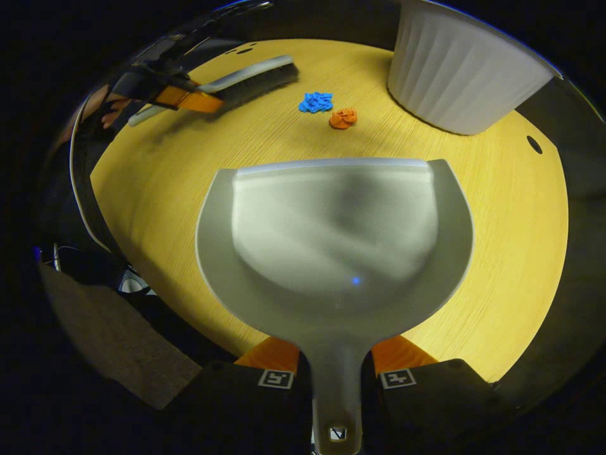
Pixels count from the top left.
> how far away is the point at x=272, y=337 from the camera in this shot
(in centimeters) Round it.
~11 centimeters
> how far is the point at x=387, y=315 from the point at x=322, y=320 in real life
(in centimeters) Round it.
~4 centimeters
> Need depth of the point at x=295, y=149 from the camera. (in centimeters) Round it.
~23 centimeters
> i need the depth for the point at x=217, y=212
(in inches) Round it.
~7 inches
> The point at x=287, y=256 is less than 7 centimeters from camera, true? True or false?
False
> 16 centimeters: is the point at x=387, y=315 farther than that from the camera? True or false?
False
